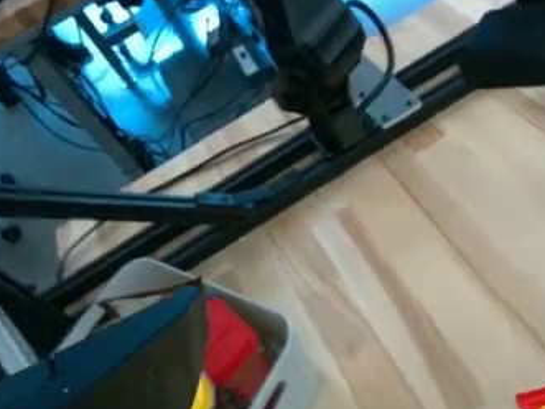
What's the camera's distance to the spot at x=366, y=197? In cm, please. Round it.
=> 53 centimetres.
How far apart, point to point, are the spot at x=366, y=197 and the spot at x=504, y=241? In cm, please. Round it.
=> 15 centimetres.
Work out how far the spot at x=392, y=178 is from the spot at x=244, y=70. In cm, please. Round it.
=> 155 centimetres.
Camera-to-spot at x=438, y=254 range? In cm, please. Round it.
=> 45 centimetres.
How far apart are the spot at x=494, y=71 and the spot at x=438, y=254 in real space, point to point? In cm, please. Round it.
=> 22 centimetres.
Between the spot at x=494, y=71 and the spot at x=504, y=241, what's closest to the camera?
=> The spot at x=494, y=71.
